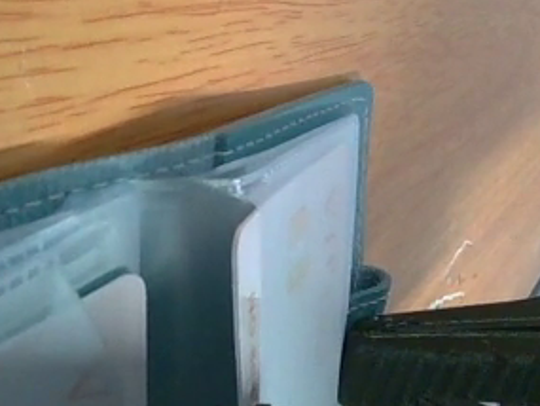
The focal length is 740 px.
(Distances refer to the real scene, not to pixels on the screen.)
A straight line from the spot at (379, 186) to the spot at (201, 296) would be 0.090m long.
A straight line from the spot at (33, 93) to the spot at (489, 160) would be 0.213m long.
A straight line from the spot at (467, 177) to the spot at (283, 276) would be 0.145m long.
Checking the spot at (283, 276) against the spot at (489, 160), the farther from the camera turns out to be the spot at (489, 160).
